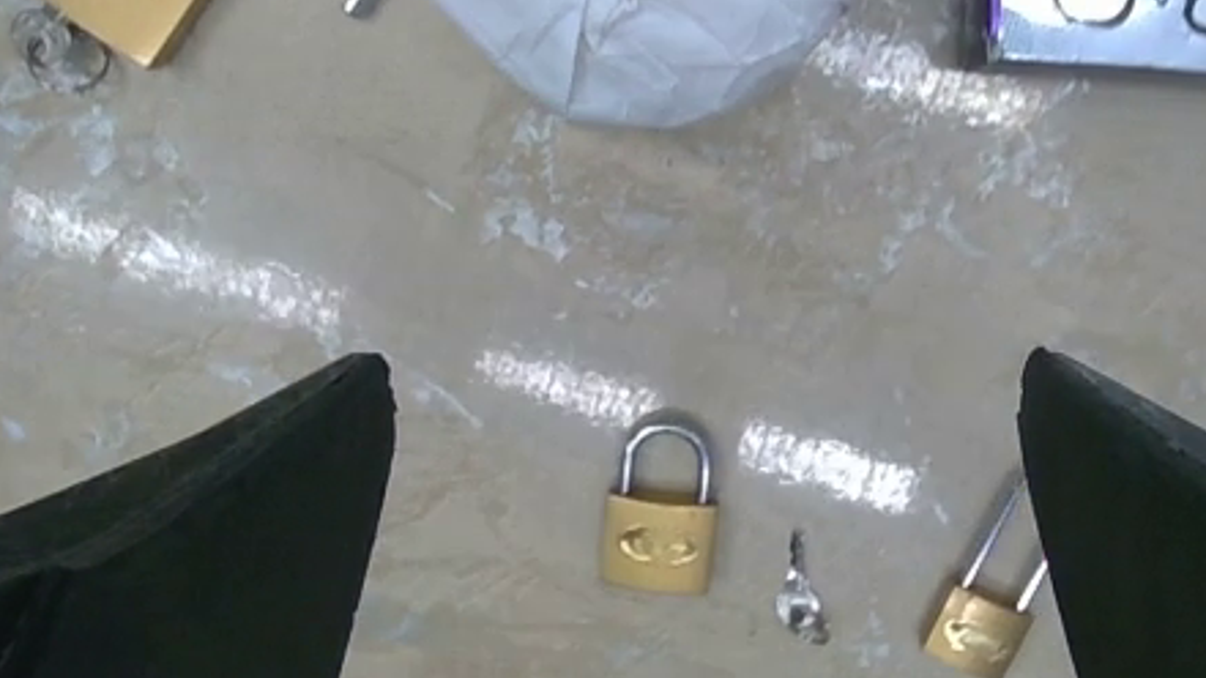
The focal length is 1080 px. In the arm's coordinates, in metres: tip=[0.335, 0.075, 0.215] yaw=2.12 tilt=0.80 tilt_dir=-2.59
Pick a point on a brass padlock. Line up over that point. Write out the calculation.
Brass padlock: at (657, 537)
Where the gripper would land: (711, 254)
Gap right in the picture ≈ -0.018 m
Gap up in the picture ≈ -0.092 m
Picture right, in the arm's axes = (cos(yaw), sin(yaw)) = (cos(2.12), sin(2.12)) = (-0.522, 0.853)
Picture up, in the arm's axes = (-sin(yaw), cos(yaw)) = (-0.853, -0.522)
Move = gap right * picture right + gap up * picture up = -0.018 * (-0.522, 0.853) + (-0.092) * (-0.853, -0.522) = (0.088, 0.033) m
New position = tip + move = (0.335, 0.075) + (0.088, 0.033) = (0.423, 0.108) m
Length of the move = sqrt(0.088^2 + 0.033^2) = 0.094 m
Lined up to begin with (within 0.02 m)? 0.094 >= 0.02, so no
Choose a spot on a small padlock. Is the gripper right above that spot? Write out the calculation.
Small padlock: at (980, 627)
Where the gripper would land: (711, 254)
Gap right in the picture ≈ 0.089 m
Gap up in the picture ≈ -0.124 m
Picture right, in the arm's axes = (cos(yaw), sin(yaw)) = (cos(2.12), sin(2.12)) = (-0.522, 0.853)
Picture up, in the arm's axes = (-sin(yaw), cos(yaw)) = (-0.853, -0.522)
Move = gap right * picture right + gap up * picture up = 0.089 * (-0.522, 0.853) + (-0.124) * (-0.853, -0.522) = (0.059, 0.141) m
New position = tip + move = (0.335, 0.075) + (0.059, 0.141) = (0.394, 0.216) m
Length of the move = sqrt(0.059^2 + 0.141^2) = 0.153 m
Lined up (within 0.02 m)? 0.153 >= 0.02, so no
